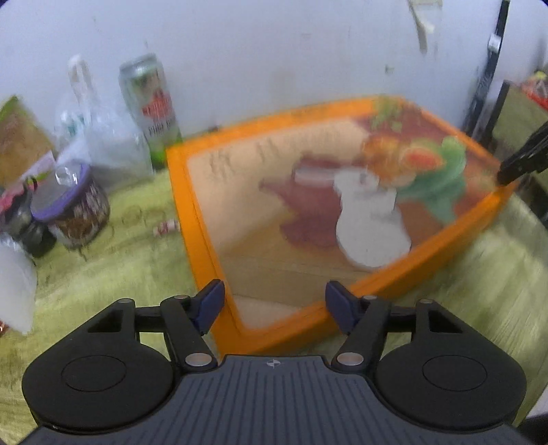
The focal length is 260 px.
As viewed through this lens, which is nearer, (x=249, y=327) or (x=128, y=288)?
(x=249, y=327)

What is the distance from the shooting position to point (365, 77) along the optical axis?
0.523 metres

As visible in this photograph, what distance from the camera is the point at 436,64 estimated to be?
551mm

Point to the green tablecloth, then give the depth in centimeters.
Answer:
[103,274], 25.7 centimeters

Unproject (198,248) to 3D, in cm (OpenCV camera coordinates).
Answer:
(-6.0, 1.8, 19.3)

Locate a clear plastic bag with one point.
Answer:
(92, 130)

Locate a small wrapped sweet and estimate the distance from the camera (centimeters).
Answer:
(166, 227), 30.0 centimeters

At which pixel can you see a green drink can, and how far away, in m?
(151,106), 0.333 m

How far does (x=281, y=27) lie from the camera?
0.374 m

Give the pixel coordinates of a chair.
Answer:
(521,113)

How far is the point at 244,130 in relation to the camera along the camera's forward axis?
31.6 centimetres

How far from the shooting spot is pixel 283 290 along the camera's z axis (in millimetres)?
166

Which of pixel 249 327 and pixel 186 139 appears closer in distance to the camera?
pixel 249 327

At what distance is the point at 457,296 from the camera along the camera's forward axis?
215 mm

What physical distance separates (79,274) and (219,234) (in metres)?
0.223

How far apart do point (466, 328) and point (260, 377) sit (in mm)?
71

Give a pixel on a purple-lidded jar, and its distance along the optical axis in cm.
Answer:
[72,205], 25.6 cm

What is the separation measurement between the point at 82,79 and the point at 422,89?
85.6 cm

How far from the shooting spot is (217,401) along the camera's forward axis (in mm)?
47

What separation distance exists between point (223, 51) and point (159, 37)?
120 mm

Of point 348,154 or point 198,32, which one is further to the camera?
point 198,32

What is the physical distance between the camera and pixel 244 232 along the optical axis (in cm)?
20.2

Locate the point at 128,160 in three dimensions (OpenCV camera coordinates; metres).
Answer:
(-0.238, -0.103, 0.357)
